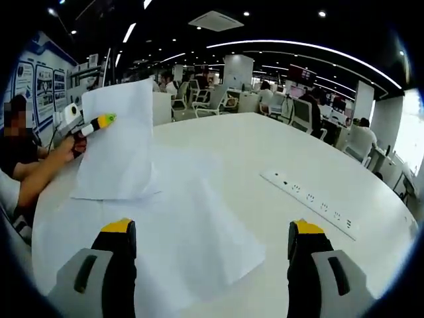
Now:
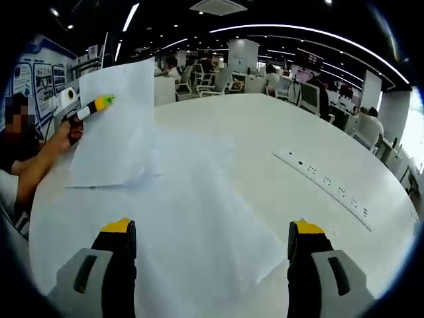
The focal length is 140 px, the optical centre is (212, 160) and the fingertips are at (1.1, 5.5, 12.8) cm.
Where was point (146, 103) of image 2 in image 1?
[145, 122]
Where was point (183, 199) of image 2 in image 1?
[179, 213]
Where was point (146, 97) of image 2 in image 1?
[145, 117]
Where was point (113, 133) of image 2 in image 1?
[115, 150]
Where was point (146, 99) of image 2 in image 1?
[146, 119]
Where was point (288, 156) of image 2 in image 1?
[274, 177]
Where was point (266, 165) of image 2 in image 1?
[253, 185]
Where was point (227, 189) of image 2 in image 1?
[217, 205]
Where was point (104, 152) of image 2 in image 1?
[106, 167]
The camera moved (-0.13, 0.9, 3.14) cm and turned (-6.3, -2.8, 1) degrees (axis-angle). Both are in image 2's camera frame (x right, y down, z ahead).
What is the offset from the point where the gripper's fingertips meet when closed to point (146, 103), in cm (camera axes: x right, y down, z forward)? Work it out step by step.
Same point in image 1: (145, 122)
Lens distortion: too large to triangulate
Depth ~ 23.7 cm
Right of the camera ~ -13.1 cm
Down from the camera ~ -11.4 cm
From the fingertips = (right, down, depth) - fingertips = (-13.1, -11.4, 23.7) - (1.1, 5.5, 12.8) = (-14.2, -16.9, 10.9) cm
Is that point where the fingertips would close? no
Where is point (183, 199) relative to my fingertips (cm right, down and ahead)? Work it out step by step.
Same point in image 1: (179, 213)
Lens distortion: small
Corrected for the turn = (179, 213) rotated by (6.3, 2.8, -1) degrees = (188, 196)
Parallax in x = 188 - 183 = 5 px, too small to triangulate
Depth ~ 17.7 cm
Right of the camera ~ -3.7 cm
Down from the camera ~ 5.2 cm
From the fingertips = (right, down, depth) - fingertips = (-3.7, 5.2, 17.7) - (1.1, 5.5, 12.8) = (-4.8, -0.3, 4.9) cm
Is that point where the fingertips would close? no
